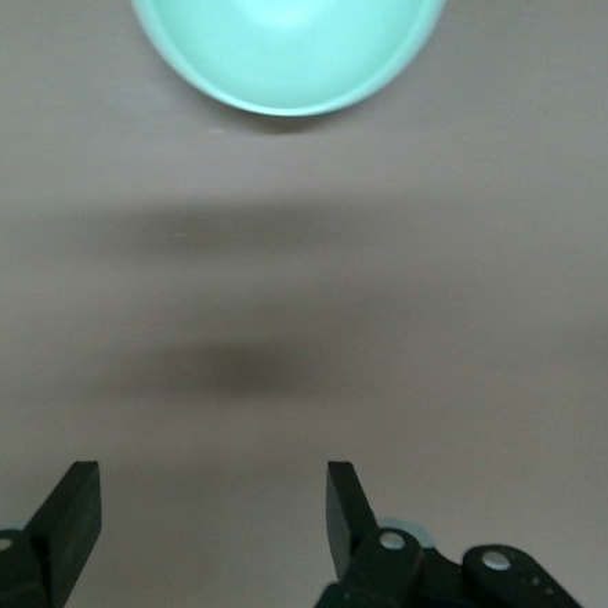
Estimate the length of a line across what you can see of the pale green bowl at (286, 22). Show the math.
Actual size ~ 12.8 cm
Edges: (144, 31), (431, 31)
Apparent size = 431 - 144 = 287 px
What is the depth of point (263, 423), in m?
0.336
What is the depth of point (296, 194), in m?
0.304
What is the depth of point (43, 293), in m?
0.313
